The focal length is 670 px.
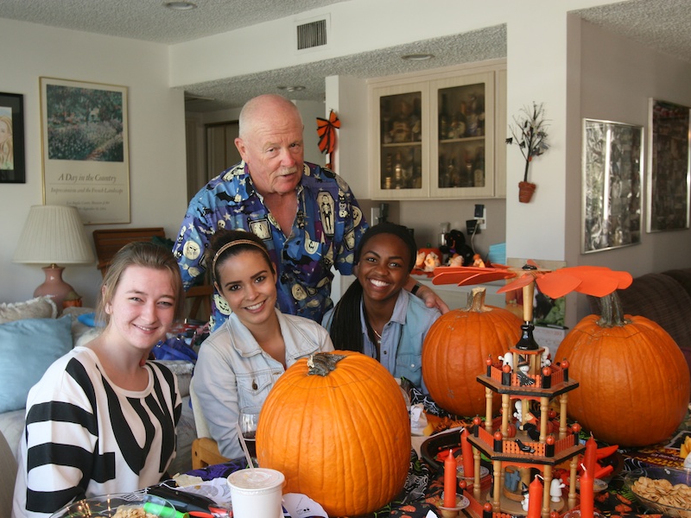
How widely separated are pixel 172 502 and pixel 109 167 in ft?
15.4

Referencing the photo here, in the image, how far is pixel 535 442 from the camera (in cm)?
108

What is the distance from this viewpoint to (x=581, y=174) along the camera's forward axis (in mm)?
3699

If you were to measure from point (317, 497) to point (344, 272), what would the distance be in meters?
1.37

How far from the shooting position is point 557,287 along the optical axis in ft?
3.55

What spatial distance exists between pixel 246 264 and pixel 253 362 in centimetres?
26

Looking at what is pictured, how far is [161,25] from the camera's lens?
5010 millimetres

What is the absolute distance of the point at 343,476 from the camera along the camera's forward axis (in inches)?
46.7

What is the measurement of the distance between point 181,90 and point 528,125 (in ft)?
11.2

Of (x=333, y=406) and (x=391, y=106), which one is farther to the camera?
(x=391, y=106)

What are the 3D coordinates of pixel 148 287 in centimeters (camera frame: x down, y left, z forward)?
(7, 46, 154)

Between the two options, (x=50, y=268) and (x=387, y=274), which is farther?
(x=50, y=268)

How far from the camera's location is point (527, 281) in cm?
112

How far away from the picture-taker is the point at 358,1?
4326mm

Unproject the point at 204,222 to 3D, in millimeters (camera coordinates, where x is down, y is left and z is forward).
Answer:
(-121, 467, 2195)

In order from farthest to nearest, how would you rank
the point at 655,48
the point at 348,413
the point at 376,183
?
the point at 376,183, the point at 655,48, the point at 348,413

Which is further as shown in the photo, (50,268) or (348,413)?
(50,268)

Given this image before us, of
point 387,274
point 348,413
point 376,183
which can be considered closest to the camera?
point 348,413

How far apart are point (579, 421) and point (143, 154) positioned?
4.79 meters

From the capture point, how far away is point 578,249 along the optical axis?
3718 millimetres

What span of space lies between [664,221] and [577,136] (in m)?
1.83

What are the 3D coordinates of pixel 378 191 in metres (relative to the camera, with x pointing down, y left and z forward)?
(-0.55, -0.27, 5.43)

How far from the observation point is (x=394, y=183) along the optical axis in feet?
17.5
